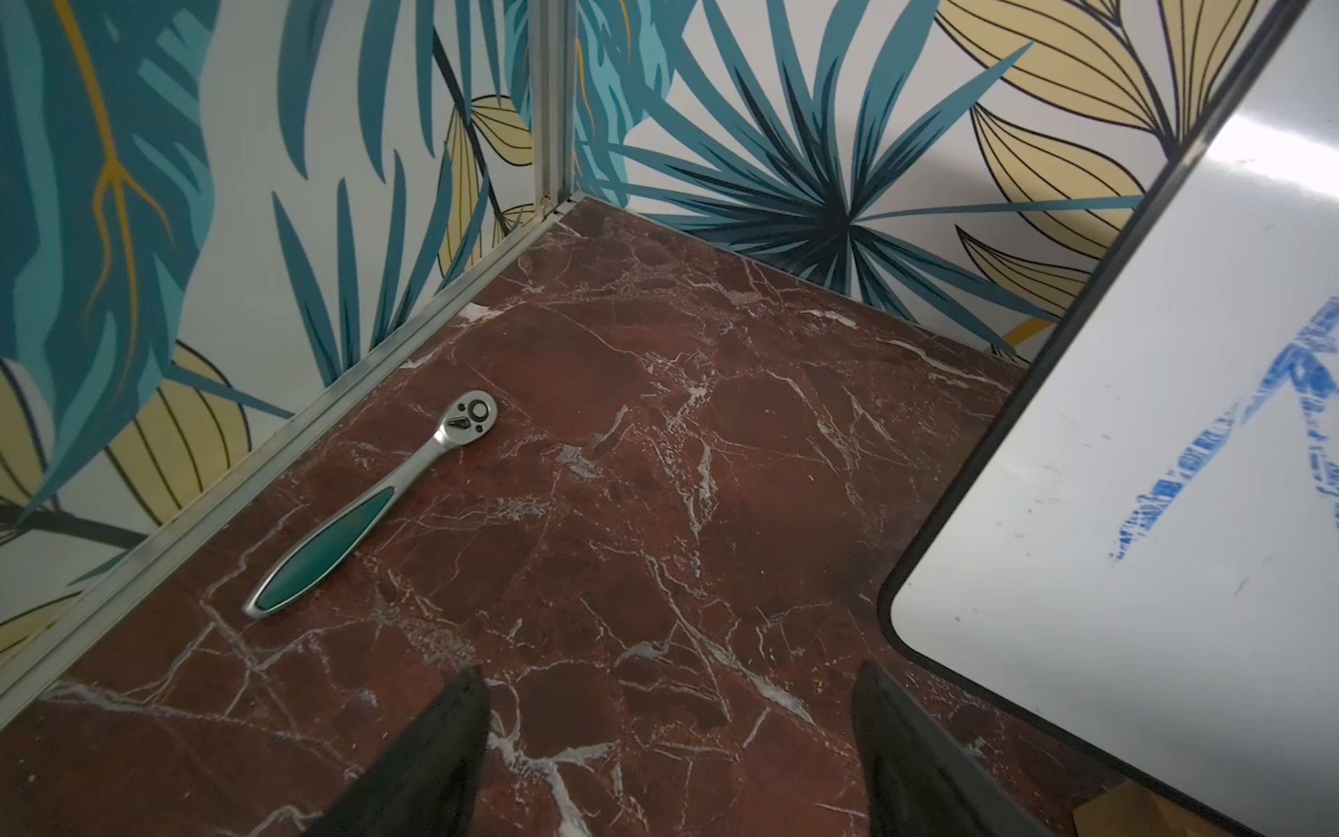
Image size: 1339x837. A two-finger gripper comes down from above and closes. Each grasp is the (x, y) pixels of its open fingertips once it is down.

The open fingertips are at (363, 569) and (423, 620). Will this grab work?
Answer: No

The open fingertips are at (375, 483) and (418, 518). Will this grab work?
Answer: Yes

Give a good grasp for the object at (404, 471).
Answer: [[367, 481], [423, 522]]

